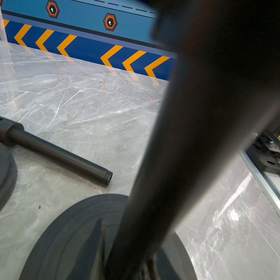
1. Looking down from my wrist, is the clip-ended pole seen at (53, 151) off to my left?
yes
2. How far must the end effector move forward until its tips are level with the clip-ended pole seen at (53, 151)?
7.5 centimeters
